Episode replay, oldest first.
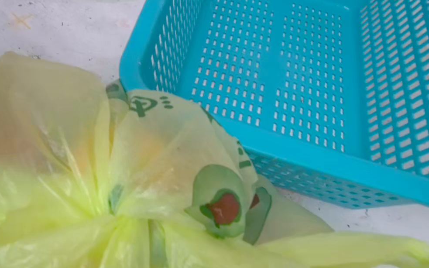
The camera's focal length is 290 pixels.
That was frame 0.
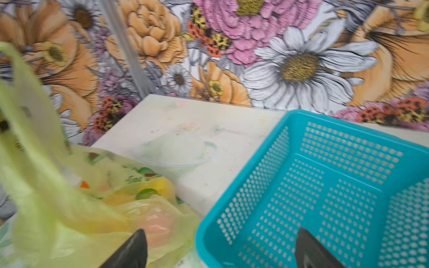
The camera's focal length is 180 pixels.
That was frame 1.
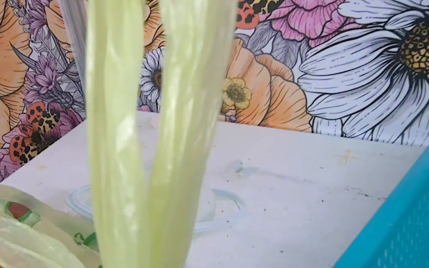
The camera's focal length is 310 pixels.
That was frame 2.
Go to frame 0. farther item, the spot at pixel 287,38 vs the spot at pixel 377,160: The spot at pixel 287,38
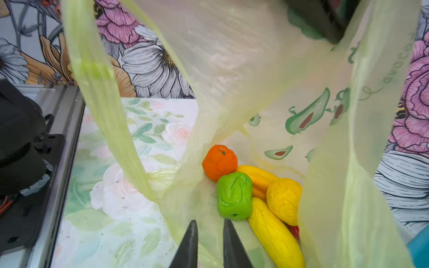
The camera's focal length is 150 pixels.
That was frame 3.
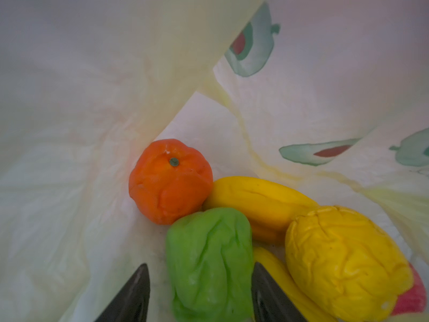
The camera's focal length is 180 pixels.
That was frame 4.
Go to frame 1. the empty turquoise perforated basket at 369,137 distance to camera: 33.1 cm
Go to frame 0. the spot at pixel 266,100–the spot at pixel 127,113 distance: 23.2 cm
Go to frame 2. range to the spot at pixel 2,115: 54.0 cm
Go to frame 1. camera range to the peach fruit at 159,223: 27.5 cm
